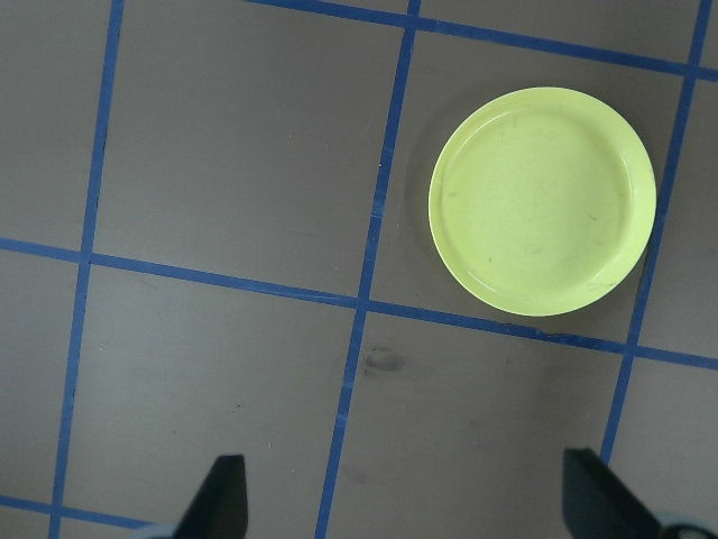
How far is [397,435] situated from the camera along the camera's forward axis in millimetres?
460

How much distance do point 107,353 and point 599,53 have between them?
487 mm

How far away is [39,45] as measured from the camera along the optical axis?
0.43 metres

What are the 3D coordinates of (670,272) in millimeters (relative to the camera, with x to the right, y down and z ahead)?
(261, 3, 440)

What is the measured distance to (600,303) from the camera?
44.4cm

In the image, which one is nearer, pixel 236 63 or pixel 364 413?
pixel 236 63

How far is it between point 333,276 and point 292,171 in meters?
0.10

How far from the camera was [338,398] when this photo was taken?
457 millimetres

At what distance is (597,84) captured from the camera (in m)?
0.42

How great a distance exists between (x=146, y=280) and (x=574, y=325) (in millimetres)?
371

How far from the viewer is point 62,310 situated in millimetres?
451

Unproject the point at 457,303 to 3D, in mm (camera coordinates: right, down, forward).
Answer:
(80, 30, 446)

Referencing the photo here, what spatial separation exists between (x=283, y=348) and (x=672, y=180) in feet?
1.18

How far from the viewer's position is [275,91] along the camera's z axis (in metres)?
0.43

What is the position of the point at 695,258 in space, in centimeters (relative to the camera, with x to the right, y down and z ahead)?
(28.1, -0.9, 43.9)

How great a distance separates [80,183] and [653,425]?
538 millimetres

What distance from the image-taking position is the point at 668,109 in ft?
1.40

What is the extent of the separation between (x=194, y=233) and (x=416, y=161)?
0.20 meters

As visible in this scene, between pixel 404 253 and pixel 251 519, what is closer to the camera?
pixel 404 253

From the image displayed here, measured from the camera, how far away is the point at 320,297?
17.59 inches
